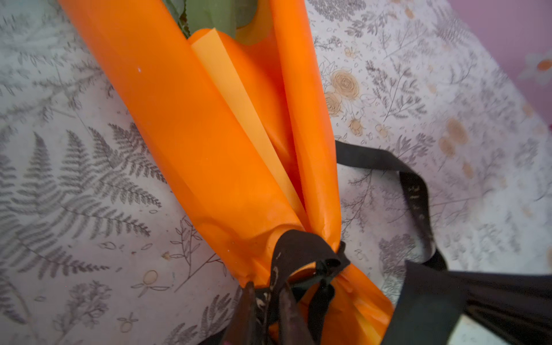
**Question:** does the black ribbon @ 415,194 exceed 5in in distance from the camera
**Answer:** yes

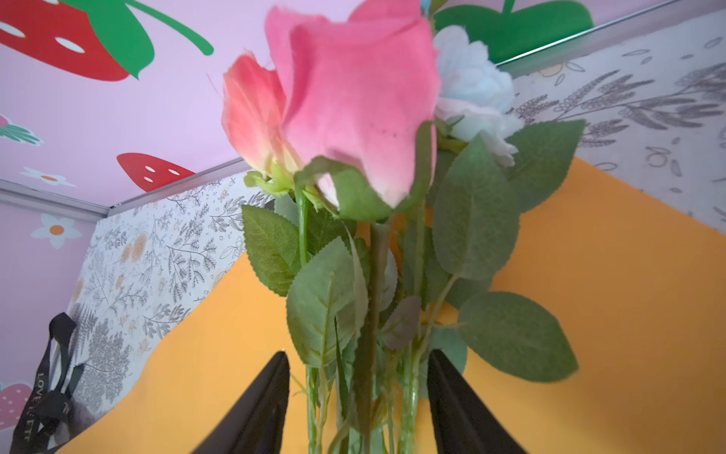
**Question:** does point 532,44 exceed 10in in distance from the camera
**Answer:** no

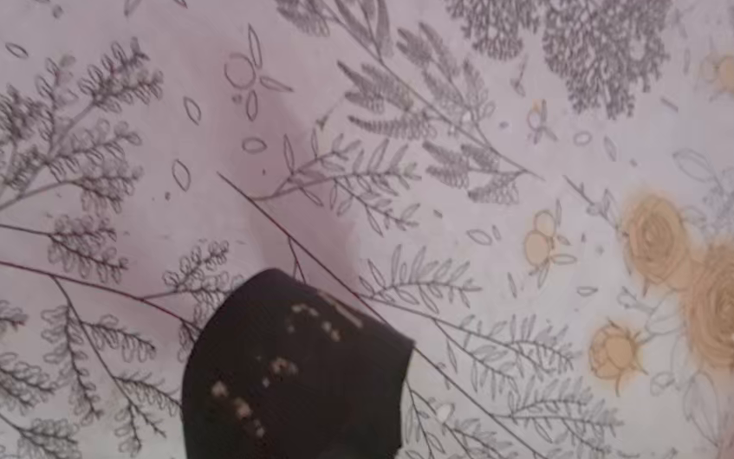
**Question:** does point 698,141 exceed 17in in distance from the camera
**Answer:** no

